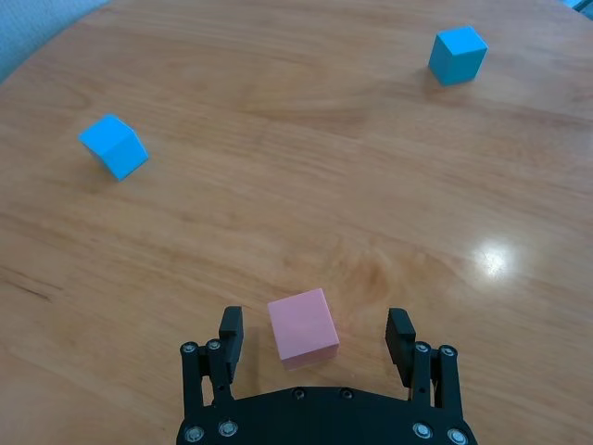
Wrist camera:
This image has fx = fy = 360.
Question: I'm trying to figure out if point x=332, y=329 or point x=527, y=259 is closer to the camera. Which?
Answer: Point x=332, y=329.

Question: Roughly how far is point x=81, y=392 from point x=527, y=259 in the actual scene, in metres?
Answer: Approx. 0.274 metres.

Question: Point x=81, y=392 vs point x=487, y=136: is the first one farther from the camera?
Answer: Nope.

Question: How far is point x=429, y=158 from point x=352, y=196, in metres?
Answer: Approx. 0.068 metres.

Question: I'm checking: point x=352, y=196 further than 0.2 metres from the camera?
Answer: Yep.

